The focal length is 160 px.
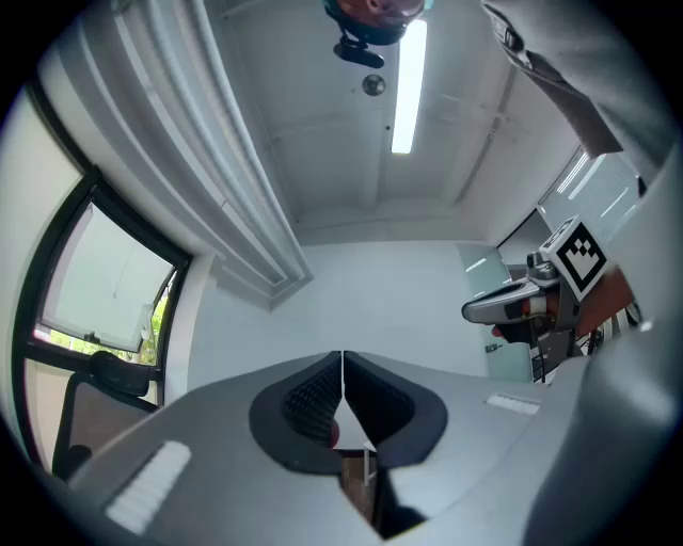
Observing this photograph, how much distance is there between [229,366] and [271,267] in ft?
3.546

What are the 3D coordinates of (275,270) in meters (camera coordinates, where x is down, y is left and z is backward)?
(-0.017, 0.748, -1.824)

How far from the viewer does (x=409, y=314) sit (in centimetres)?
158.9

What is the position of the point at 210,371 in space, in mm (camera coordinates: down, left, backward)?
(693, 890, -831)

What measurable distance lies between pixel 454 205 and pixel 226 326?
3.062 m

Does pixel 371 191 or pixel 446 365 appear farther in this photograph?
pixel 371 191

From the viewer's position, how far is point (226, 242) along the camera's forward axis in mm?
1111

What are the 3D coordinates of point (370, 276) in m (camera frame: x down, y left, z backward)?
(0.057, -0.358, -1.818)

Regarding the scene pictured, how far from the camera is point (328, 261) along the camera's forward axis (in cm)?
197.3

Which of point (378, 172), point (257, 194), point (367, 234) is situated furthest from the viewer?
point (367, 234)

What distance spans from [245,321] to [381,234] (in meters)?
1.829

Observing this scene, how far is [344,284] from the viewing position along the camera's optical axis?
182.8cm

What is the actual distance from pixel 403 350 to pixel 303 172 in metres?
2.310

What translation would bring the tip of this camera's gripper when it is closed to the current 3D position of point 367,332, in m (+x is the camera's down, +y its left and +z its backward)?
(0.570, -0.282, -1.477)

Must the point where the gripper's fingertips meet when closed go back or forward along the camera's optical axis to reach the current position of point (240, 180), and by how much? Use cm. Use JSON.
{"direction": "forward", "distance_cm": 64.3}

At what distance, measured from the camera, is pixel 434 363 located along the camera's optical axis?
4.396 feet

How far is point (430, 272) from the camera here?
5.700 ft

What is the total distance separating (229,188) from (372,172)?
144.6 centimetres

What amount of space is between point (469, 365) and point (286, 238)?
84.90 inches

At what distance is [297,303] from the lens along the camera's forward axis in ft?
5.935

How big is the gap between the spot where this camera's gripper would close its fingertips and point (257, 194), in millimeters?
1000

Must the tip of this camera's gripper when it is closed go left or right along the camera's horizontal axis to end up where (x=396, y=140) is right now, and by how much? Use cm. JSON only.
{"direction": "right", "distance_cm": 48.0}

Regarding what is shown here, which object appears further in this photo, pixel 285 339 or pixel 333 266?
pixel 333 266

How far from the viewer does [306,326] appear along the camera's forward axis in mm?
1691

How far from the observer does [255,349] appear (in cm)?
140.5

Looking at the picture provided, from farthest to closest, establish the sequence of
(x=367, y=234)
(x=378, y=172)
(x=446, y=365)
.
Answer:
(x=367, y=234) > (x=378, y=172) > (x=446, y=365)
